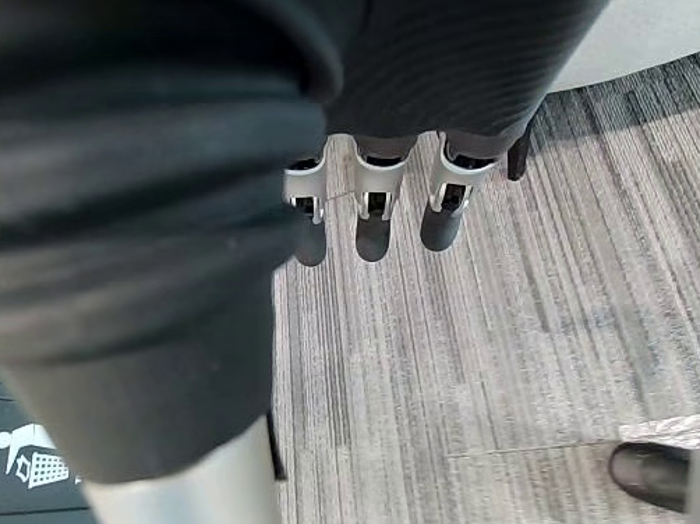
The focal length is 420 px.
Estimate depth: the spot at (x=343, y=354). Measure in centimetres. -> 68.4
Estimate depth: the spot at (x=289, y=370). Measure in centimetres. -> 71.9
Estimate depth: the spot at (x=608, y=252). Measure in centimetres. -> 56.1
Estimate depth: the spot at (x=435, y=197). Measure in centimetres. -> 14.9
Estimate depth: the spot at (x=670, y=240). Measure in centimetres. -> 53.7
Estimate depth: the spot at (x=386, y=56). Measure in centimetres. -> 6.2
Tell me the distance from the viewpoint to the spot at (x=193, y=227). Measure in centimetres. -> 4.9
